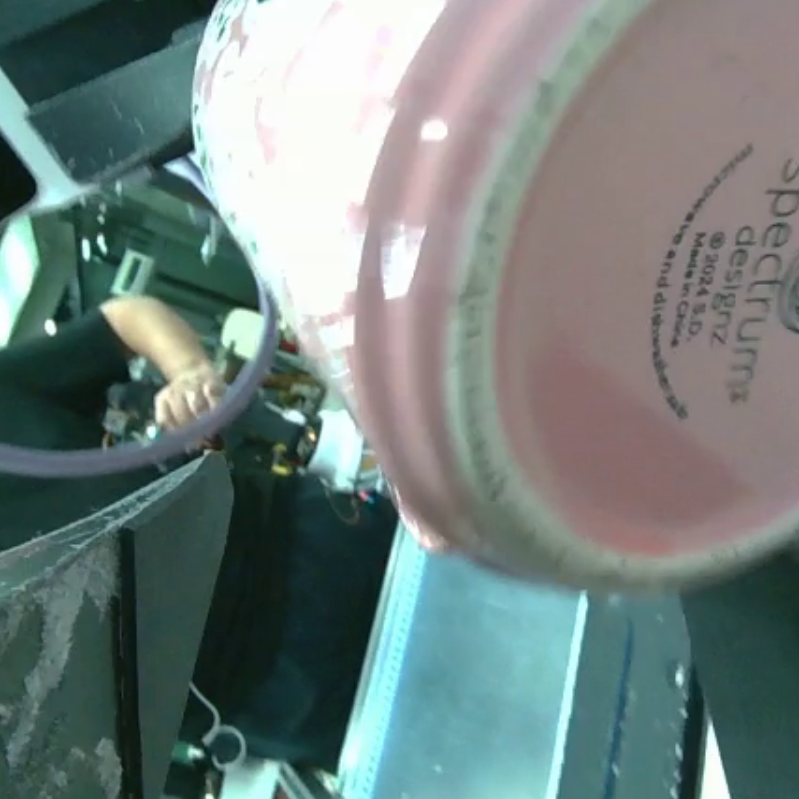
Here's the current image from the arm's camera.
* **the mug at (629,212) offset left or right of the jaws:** right by 17 mm
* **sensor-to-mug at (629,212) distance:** 60 mm
